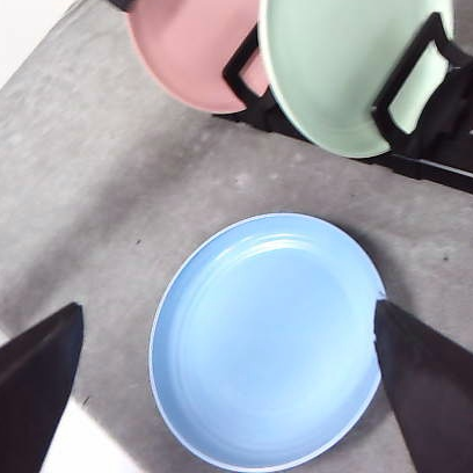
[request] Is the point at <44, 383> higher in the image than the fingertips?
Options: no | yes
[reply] no
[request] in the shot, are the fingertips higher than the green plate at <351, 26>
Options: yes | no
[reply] no
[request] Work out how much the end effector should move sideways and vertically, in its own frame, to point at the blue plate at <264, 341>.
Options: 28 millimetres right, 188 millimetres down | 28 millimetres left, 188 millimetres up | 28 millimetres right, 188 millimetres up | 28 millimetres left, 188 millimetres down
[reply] 28 millimetres right, 188 millimetres down
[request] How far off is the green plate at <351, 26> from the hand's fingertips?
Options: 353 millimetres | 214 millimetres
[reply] 353 millimetres
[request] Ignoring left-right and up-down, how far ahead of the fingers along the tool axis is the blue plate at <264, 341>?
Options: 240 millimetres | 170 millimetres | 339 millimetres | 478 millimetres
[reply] 240 millimetres
